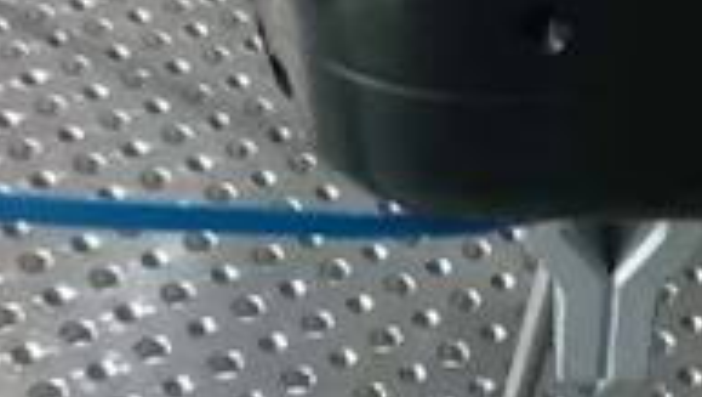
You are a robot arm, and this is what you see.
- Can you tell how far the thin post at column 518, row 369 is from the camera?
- 26.9 cm.
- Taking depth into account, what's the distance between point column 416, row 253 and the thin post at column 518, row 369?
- 7.2 cm.
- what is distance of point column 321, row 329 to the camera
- 31.9 cm.
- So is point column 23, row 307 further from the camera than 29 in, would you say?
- No.
